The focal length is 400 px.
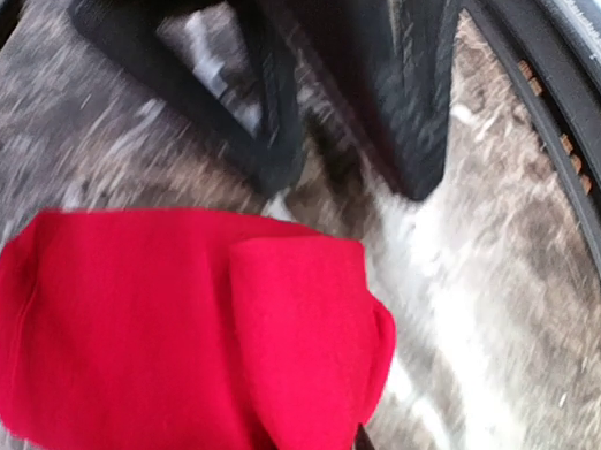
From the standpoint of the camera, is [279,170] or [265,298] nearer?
[265,298]

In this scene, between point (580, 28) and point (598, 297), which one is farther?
point (580, 28)

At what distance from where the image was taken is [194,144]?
128mm

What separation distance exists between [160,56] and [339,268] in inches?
2.52

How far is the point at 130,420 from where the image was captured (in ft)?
0.31

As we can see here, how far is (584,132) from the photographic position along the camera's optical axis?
0.12 m

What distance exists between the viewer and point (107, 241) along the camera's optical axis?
0.11 meters

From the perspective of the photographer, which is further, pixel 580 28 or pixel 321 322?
pixel 580 28

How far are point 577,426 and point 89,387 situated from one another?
0.493 ft

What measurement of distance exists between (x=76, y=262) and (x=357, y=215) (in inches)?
3.49

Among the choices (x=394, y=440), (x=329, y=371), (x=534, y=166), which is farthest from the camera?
(x=534, y=166)

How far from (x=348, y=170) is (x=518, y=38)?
0.336 ft

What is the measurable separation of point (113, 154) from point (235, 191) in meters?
0.05

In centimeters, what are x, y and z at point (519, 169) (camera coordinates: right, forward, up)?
(7.5, 12.0, 1.9)

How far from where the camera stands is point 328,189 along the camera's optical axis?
120mm

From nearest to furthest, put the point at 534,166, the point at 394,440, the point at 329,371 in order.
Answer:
the point at 329,371, the point at 394,440, the point at 534,166

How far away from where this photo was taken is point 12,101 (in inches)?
5.64

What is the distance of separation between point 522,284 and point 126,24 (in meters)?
0.13

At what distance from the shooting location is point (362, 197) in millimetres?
119

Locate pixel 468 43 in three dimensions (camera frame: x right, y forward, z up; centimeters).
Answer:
(6.7, 13.8, 7.4)

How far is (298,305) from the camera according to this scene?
0.262 ft

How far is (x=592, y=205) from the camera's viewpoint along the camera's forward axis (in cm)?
11.4

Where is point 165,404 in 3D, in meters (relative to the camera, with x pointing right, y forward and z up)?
(-0.037, 0.096, -0.049)
